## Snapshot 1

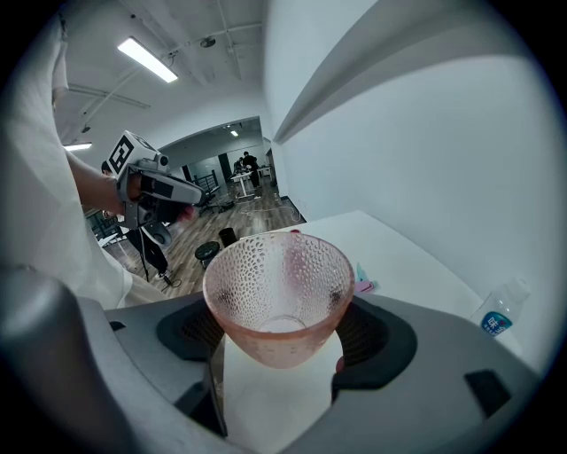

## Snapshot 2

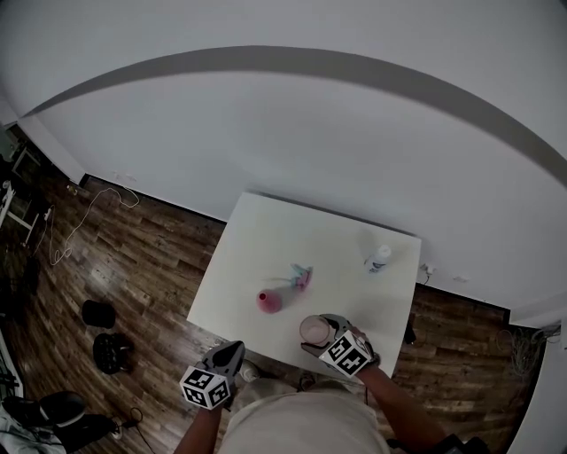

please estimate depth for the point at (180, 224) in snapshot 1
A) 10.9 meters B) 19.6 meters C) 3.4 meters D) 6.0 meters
C)
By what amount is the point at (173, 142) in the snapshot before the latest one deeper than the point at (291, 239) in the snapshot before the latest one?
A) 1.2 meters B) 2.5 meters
B)
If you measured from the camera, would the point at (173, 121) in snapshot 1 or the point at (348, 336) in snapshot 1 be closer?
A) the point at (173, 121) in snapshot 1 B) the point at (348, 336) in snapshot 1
B)
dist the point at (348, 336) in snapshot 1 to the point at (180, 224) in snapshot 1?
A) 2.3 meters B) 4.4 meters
B)
